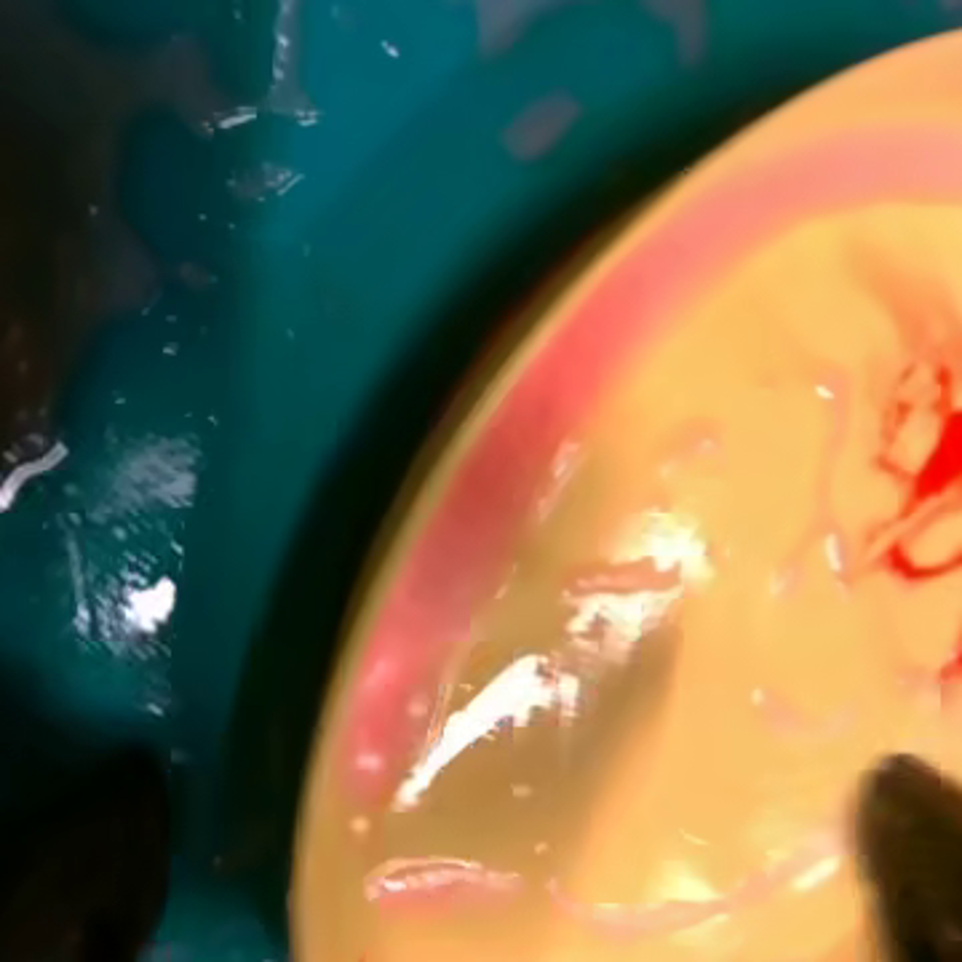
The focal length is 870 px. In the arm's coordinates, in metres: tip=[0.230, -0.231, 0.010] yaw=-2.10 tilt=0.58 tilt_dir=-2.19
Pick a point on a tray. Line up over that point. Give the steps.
Tray: pixel (327, 319)
Where the gripper would land: (446, 712)
Gap right in the picture ≈ -0.006 m
Gap up in the picture ≈ 0.048 m
Picture right, in the arm's axes = (cos(yaw), sin(yaw)) = (cos(-2.10), sin(-2.10)) = (-0.505, -0.863)
Picture up, in the arm's axes = (-sin(yaw), cos(yaw)) = (0.863, -0.505)
Move = gap right × picture right + gap up × picture up = -0.006 × (-0.505, -0.863) + 0.048 × (0.863, -0.505) = (0.044, -0.019) m
New position = tip + move = (0.230, -0.231) + (0.044, -0.019) = (0.274, -0.250) m
Distance to move = √(0.044² + (-0.019)²) = 0.048 m
Lined up before the move (within 0.02 m)? 0.048 ≥ 0.02, so no
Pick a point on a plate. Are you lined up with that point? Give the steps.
Plate: pixel (808, 535)
Where the gripper would land: (446, 712)
Gap right in the picture ≈ 0.060 m
Gap up in the picture ≈ 0.007 m
Picture right, in the arm's axes = (cos(yaw), sin(yaw)) = (cos(-2.10), sin(-2.10)) = (-0.505, -0.863)
Picture up, in the arm's axes = (-sin(yaw), cos(yaw)) = (0.863, -0.505)
Move = gap right × picture right + gap up × picture up = 0.060 × (-0.505, -0.863) + 0.007 × (0.863, -0.505) = (-0.024, -0.055) m
New position = tip + move = (0.230, -0.231) + (-0.024, -0.055) = (0.206, -0.286) m
Distance to move = √((-0.024)² + (-0.055)²) = 0.060 m
Lined up (within 0.02 m)? 0.060 ≥ 0.02, so no
